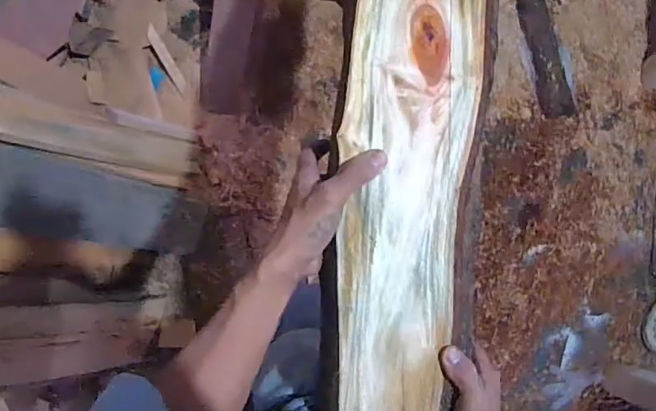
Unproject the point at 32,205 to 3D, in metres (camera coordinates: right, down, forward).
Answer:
(-0.594, 0.017, 0.897)

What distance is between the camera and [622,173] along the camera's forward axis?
58.97 inches

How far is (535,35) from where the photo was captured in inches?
57.50

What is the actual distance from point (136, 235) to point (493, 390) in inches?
35.68

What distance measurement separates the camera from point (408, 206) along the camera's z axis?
1.562ft

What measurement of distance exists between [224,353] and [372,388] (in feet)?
0.49

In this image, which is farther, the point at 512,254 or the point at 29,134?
the point at 512,254

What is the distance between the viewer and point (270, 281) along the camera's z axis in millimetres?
449

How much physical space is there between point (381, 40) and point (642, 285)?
1.48m

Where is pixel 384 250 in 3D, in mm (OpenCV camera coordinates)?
(53, 43, 472)

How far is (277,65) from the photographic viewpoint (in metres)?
1.50

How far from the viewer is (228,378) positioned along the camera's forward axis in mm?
419

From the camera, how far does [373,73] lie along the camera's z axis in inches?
19.00

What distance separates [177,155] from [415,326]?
3.563 ft

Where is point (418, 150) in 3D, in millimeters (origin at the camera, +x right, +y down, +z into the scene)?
(87, -52, 481)

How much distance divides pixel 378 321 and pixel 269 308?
10.4 cm

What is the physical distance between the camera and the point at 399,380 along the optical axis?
0.47 m

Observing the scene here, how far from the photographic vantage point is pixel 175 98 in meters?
1.44

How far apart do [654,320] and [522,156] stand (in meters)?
0.76
